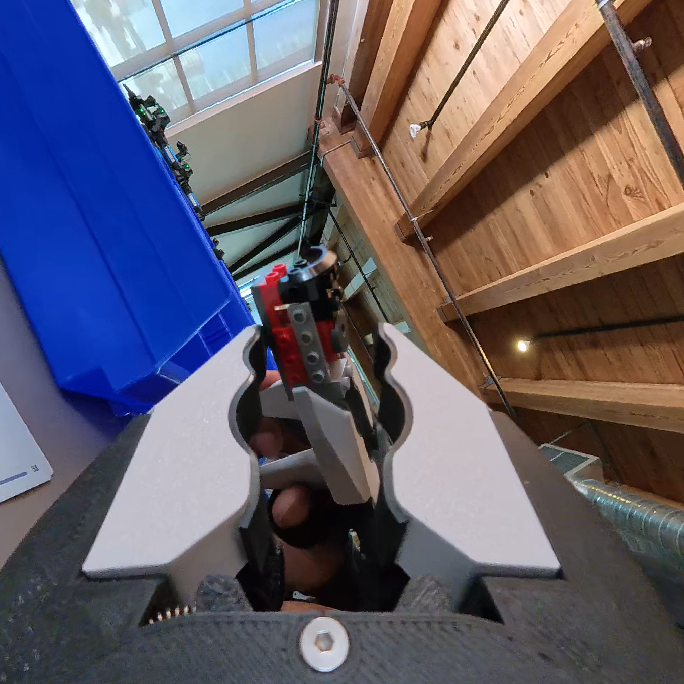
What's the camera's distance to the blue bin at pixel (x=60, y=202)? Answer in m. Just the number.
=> 0.22
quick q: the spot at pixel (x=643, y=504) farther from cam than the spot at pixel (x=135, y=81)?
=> No
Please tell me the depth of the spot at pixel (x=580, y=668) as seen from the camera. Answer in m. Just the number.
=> 0.05
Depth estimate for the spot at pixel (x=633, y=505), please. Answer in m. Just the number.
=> 2.80
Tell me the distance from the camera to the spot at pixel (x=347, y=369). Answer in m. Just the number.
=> 0.16
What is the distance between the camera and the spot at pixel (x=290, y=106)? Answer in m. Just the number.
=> 4.81
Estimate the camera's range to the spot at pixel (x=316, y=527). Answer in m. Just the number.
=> 0.19
